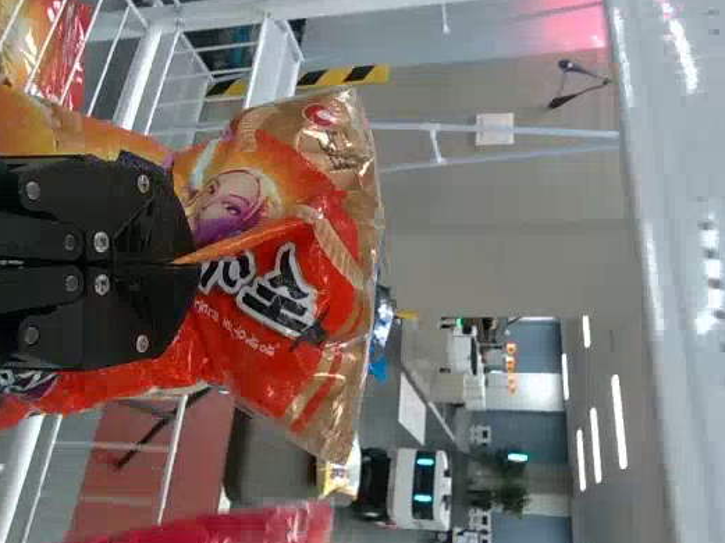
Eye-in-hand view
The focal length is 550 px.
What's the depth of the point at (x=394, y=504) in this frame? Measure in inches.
163.6 inches.
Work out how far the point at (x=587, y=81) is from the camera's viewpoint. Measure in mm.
1676 millimetres.
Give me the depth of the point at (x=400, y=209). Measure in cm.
173.6 centimetres.
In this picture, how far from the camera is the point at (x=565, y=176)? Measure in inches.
62.9 inches.
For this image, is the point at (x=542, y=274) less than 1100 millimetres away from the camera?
No.
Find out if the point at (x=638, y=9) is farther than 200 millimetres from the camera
Yes.
